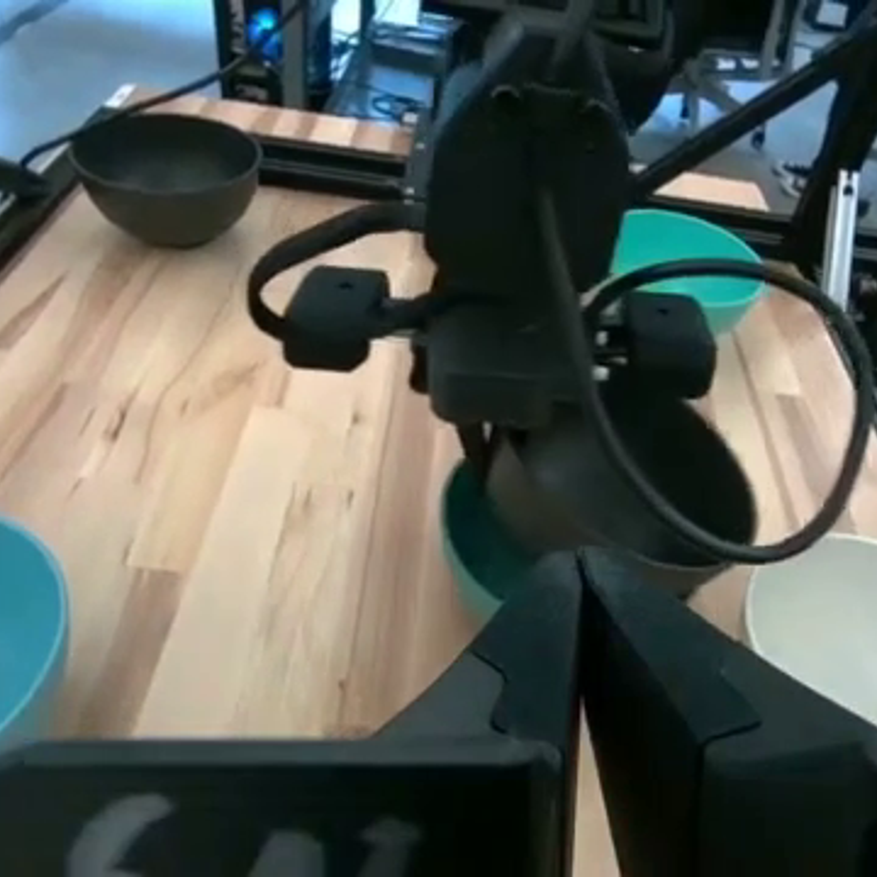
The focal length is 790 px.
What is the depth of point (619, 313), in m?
0.35
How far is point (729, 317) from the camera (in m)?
0.63
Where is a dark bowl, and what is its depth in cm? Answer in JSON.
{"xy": [164, 166], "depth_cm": 71.0}
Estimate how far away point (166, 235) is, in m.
0.66
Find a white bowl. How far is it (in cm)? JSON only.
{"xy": [868, 624], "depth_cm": 46.6}
